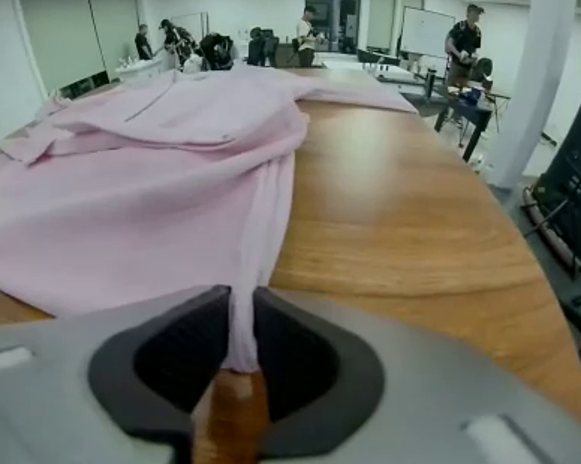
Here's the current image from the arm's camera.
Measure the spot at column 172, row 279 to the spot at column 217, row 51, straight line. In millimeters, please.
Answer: Close to 6195 millimeters.
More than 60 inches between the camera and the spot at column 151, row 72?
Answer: yes
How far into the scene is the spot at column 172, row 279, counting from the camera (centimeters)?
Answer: Around 12.2 centimeters.
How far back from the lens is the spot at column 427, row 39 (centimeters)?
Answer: Around 330.5 centimeters.
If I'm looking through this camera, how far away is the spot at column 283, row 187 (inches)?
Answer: 7.2 inches from the camera.
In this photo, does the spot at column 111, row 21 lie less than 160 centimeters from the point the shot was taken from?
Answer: no
